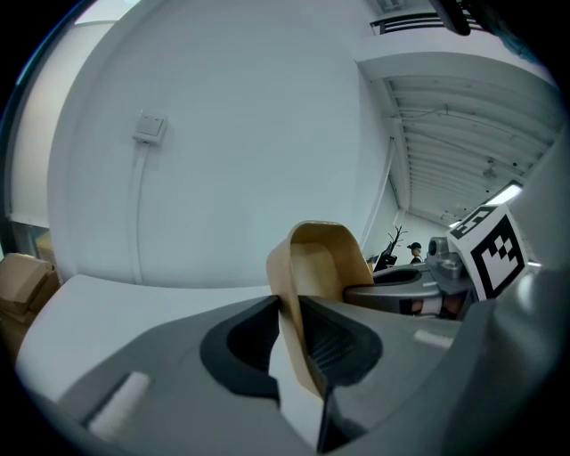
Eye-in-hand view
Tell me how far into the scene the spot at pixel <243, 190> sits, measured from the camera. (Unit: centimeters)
47.6

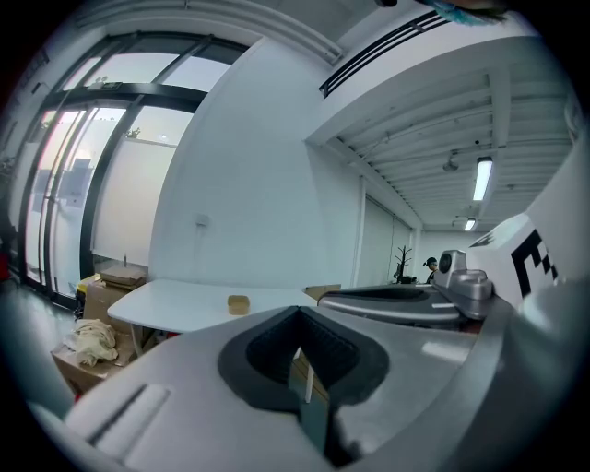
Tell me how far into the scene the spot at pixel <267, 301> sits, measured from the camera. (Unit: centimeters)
85.4

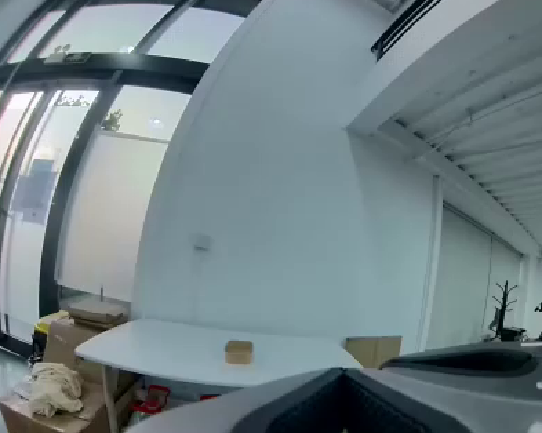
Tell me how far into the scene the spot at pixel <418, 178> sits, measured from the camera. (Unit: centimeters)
167.5

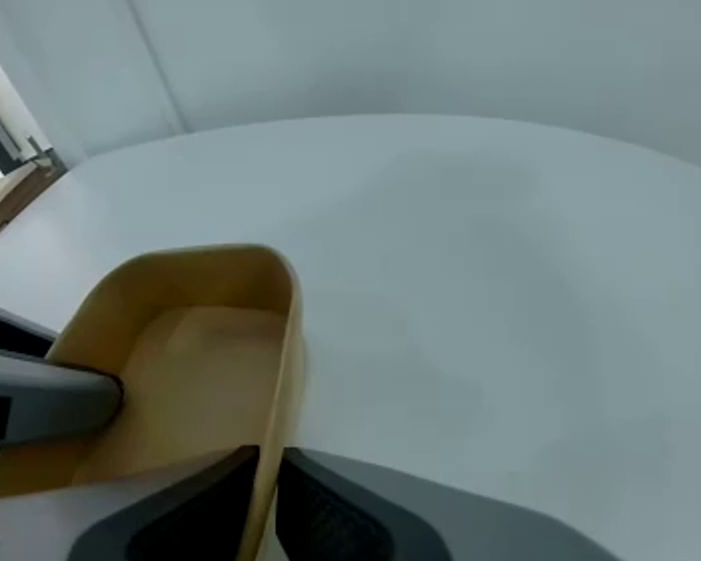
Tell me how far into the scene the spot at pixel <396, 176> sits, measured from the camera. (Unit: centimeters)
25.4

